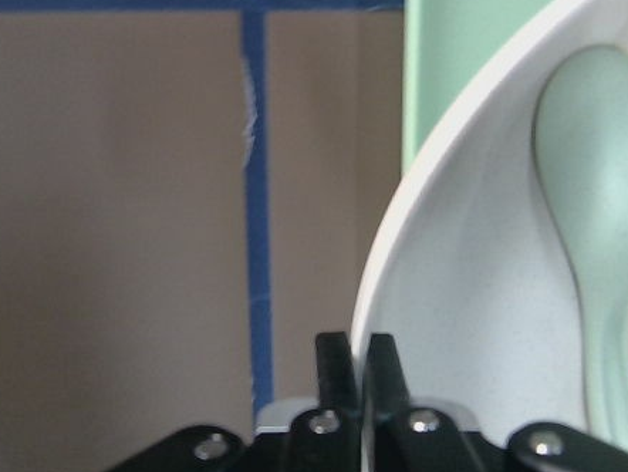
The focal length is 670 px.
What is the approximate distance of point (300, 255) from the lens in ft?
0.961

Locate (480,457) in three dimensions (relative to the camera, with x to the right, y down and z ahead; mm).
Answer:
(26, 35, 106)

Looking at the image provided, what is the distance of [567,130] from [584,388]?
8.0 centimetres

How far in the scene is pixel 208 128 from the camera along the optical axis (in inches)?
10.30

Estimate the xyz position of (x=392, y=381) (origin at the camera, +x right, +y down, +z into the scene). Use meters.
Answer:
(0.016, 0.029, 0.133)

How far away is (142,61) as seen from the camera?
0.805 feet

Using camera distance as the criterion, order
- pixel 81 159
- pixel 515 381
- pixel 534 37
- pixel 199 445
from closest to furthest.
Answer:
pixel 199 445 → pixel 534 37 → pixel 515 381 → pixel 81 159

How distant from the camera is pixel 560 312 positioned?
0.609 feet

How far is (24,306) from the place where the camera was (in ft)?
0.846

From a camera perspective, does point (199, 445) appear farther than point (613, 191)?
No

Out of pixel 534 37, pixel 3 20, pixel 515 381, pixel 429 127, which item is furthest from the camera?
pixel 429 127

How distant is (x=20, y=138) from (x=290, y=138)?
103 millimetres

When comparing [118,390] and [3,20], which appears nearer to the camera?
[3,20]

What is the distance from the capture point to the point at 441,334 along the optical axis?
175 millimetres

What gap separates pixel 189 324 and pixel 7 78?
0.395 ft

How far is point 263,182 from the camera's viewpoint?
27.7 cm

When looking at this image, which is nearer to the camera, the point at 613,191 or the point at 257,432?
the point at 257,432

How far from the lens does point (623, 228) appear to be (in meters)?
0.169

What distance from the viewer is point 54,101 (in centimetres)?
23.9

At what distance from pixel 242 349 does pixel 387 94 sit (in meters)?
0.128

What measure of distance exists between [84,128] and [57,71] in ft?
0.073

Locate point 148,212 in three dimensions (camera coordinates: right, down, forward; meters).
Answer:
(-0.066, -0.009, 0.264)
